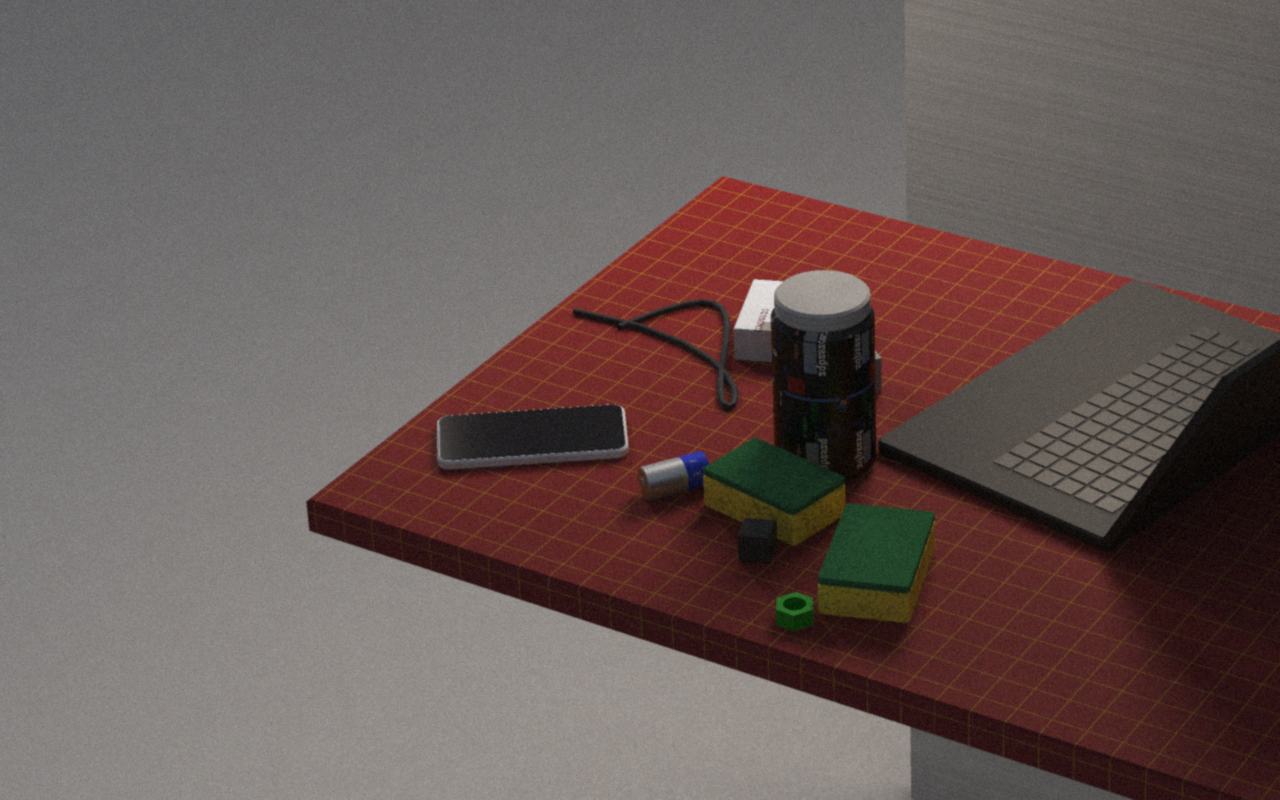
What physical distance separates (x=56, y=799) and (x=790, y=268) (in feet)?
4.317

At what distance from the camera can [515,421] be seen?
2.834 meters

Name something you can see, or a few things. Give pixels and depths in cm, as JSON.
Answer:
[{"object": "phone", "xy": [531, 437], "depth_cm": 281.3}, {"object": "laptop", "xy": [1105, 416], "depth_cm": 279.3}]

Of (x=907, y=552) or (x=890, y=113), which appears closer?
(x=907, y=552)

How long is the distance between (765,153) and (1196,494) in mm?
2548

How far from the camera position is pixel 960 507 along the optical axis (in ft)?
8.911

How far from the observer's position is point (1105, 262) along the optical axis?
3.445 metres

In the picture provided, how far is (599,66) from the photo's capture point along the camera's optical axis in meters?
5.489

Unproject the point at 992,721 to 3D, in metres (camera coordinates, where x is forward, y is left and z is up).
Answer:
(2.487, -0.239, -0.218)

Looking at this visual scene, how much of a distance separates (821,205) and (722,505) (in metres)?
0.494

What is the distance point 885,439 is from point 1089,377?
0.595 ft

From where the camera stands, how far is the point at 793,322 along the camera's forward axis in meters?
2.685

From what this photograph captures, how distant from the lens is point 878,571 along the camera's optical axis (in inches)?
101.97

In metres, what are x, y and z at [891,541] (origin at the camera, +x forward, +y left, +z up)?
(2.623, -0.180, -0.101)

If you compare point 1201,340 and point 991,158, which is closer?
point 1201,340

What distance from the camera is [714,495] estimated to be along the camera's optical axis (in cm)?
271.8

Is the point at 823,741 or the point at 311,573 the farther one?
the point at 311,573

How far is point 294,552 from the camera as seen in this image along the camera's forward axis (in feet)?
14.357
